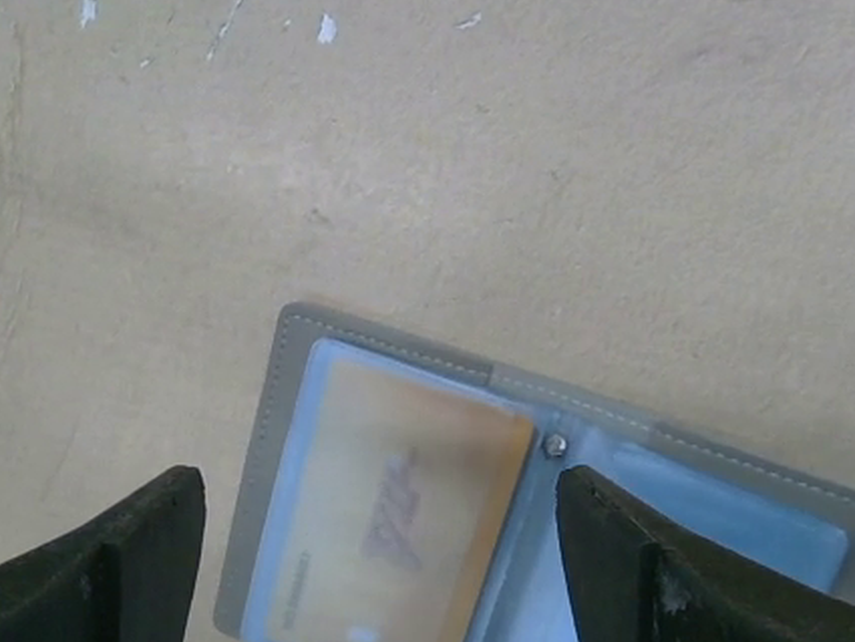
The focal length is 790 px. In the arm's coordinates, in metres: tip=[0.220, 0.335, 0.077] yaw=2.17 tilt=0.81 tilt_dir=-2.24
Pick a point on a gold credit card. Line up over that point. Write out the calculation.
Gold credit card: at (415, 461)
Going straight down, the gripper lands at: (447, 434)
Offset right in the picture ≈ -0.009 m
Offset up in the picture ≈ -0.007 m
Picture right, in the arm's axes = (cos(yaw), sin(yaw)) = (cos(2.17), sin(2.17)) = (-0.564, 0.826)
Picture up, in the arm's axes = (-sin(yaw), cos(yaw)) = (-0.826, -0.564)
Move = offset right × picture right + offset up × picture up = -0.009 × (-0.564, 0.826) + (-0.007) × (-0.826, -0.564) = (0.011, -0.003) m
Target = tip + move = (0.220, 0.335) + (0.011, -0.003) = (0.231, 0.332) m
Length of the move = √(0.011² + (-0.003)²) = 0.011 m
Lined up before moving (within 0.02 m)? 0.011 < 0.02, so yes
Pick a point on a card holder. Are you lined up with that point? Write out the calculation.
Card holder: at (393, 556)
Going straight down, the gripper lands at: (447, 434)
Offset right in the picture ≈ -0.015 m
Offset up in the picture ≈ -0.034 m
Picture right, in the arm's axes = (cos(yaw), sin(yaw)) = (cos(2.17), sin(2.17)) = (-0.564, 0.826)
Picture up, in the arm's axes = (-sin(yaw), cos(yaw)) = (-0.826, -0.564)
Move = offset right × picture right + offset up × picture up = -0.015 × (-0.564, 0.826) + (-0.034) × (-0.826, -0.564) = (0.037, 0.007) m
Target = tip + move = (0.220, 0.335) + (0.037, 0.007) = (0.257, 0.342) m
Length of the move = √(0.037² + 0.007²) = 0.038 m
Lined up (within 0.02 m)? 0.038 ≥ 0.02, so no
